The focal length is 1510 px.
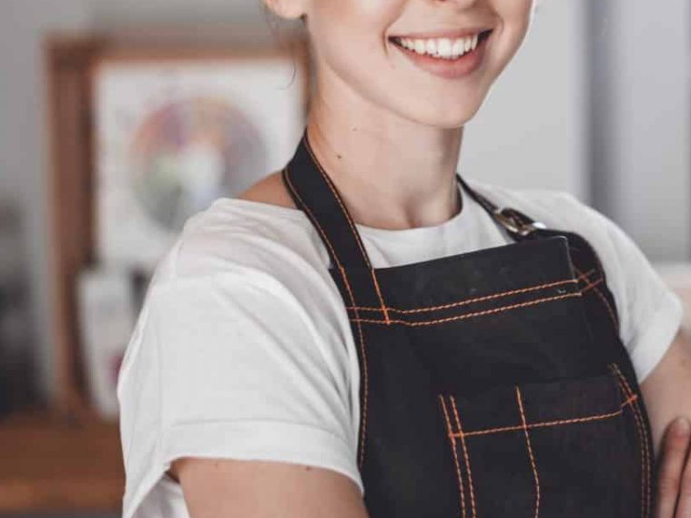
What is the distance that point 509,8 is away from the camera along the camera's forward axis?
3.66ft

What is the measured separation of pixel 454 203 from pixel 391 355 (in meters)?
0.20

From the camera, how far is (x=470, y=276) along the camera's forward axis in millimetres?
1116

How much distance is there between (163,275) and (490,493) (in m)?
0.27

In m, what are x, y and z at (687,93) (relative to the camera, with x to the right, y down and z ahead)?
(0.67, -0.33, 2.91)

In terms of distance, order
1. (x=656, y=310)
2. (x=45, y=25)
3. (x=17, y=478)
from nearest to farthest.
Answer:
1. (x=656, y=310)
2. (x=17, y=478)
3. (x=45, y=25)

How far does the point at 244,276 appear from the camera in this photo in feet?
3.32

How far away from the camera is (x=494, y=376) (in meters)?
1.11

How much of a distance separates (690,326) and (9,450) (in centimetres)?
109

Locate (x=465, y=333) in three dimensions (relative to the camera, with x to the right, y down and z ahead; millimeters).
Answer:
(88, 55, 1103)

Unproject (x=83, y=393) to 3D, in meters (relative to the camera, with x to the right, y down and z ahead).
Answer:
(-0.43, 0.22, 2.62)

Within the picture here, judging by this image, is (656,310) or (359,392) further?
(656,310)

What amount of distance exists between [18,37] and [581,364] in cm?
180

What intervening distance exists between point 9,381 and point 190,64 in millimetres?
642

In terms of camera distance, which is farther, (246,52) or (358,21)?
(246,52)

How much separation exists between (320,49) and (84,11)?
163 centimetres

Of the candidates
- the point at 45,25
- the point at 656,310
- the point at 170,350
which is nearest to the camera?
the point at 170,350

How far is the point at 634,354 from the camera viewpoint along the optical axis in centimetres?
125

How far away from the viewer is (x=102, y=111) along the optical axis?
2.55 m

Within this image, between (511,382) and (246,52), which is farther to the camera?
(246,52)

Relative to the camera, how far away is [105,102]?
8.36 feet

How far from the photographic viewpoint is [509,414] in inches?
42.8

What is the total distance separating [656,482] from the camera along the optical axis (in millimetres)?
1214
